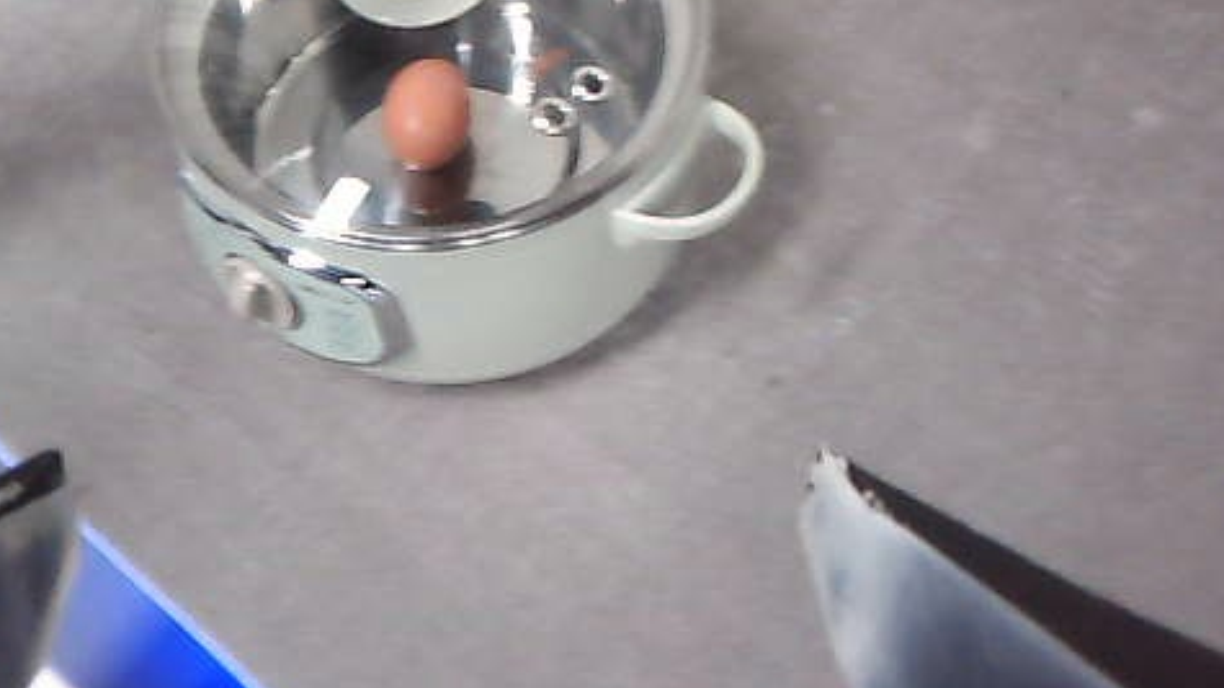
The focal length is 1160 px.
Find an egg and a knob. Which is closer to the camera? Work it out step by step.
Egg: at (426, 104), depth ~ 52.7 cm
Knob: at (258, 300), depth ~ 47.9 cm
Depths: 47.9 < 52.7
Closer: knob
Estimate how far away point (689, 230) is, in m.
0.449
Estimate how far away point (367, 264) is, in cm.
44.7
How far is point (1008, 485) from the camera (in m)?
0.509
